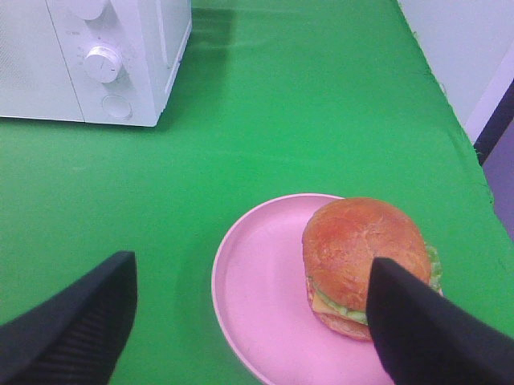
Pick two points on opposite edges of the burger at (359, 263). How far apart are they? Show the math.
Real size ~ 10.9 cm
Opposite edges: (308, 298), (416, 226)
Size in pixels = sqrt((416 - 308)**2 + (298 - 226)**2) = 130 px
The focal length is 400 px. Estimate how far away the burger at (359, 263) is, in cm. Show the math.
Depth = focal length * real size / size in pixels = 400 * 10.9 / 130 = 33.5 cm
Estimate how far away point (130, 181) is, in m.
0.476
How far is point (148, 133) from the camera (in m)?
0.539
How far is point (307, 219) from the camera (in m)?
0.439
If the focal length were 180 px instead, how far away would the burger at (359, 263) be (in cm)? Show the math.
Depth = focal length * real size / size in pixels = 180 * 10.9 / 130 = 15.1 cm
